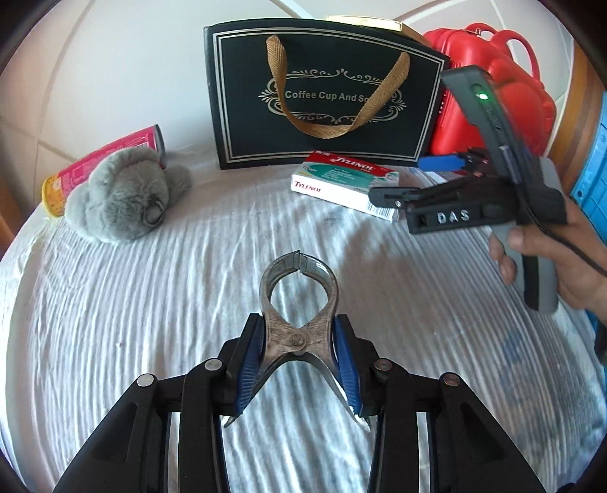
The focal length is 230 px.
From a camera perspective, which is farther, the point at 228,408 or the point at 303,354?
the point at 303,354

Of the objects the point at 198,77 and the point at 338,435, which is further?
the point at 198,77

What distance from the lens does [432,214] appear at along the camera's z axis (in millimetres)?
128

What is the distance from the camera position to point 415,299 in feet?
0.530

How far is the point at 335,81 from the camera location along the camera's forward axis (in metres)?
0.192

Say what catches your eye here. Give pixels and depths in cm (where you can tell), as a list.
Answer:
- white ribbed bedcover (152,303): 15.0 cm
- red moulded plastic case (504,83)
- carton (342,182): 21.6 cm
- grey fluffy plush keychain (121,197): 15.3 cm

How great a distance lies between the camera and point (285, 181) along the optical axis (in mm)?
248

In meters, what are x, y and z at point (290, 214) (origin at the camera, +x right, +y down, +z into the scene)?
(-0.008, -0.041, 0.213)

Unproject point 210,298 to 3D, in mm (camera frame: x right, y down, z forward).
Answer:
(-63, 27, 156)

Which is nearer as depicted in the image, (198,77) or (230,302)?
(230,302)

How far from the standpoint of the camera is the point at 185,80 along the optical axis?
0.242m

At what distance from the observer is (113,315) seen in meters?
0.140

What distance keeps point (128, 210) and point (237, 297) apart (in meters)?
0.125

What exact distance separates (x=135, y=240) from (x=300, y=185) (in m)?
0.175

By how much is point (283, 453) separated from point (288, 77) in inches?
12.01

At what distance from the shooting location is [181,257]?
0.585ft

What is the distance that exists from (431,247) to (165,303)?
232mm

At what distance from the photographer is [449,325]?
0.482 ft
